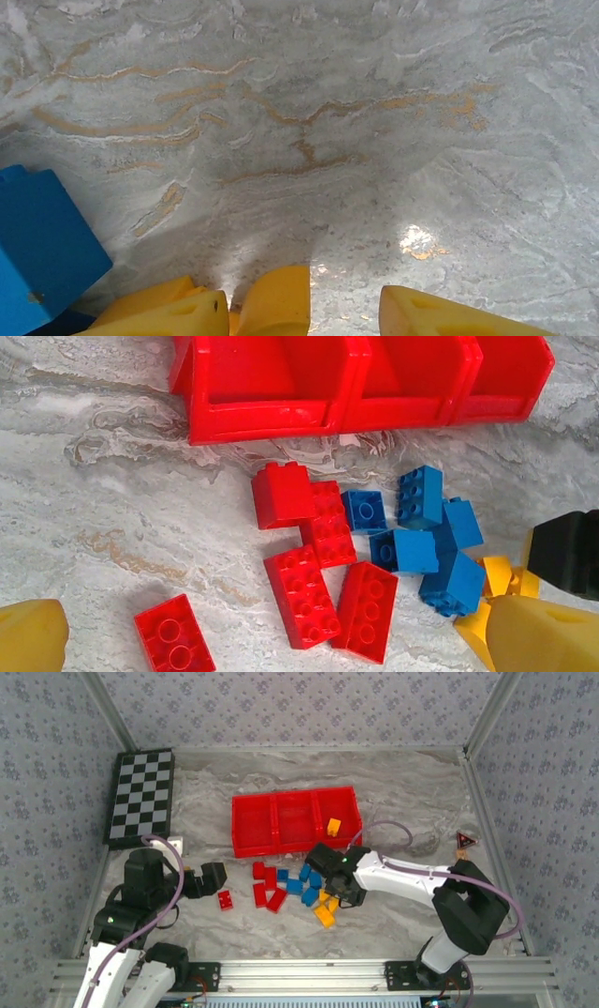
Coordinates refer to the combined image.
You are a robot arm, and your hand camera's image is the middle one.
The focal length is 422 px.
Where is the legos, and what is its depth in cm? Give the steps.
Position in the image: (300, 598)
Edges: (288, 551), (317, 643)
Size in pixels = sqrt((317 - 288)**2 + (643 - 551)**2) = 96 px
Physical size ~ 6.2 cm
Distance = focal length * physical size / size in pixels = 422 * 6.2 / 96 = 27.3 cm
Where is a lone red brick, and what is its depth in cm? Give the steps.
Position in the image: (176, 646)
Edges: (146, 657), (202, 635)
Size in pixels = sqrt((202 - 146)**2 + (657 - 635)**2) = 60 px
Physical size ~ 3.3 cm
Distance = focal length * physical size / size in pixels = 422 * 3.3 / 60 = 23.2 cm
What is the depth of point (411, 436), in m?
0.405
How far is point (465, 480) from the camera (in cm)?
41.3
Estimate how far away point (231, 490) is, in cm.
31.0
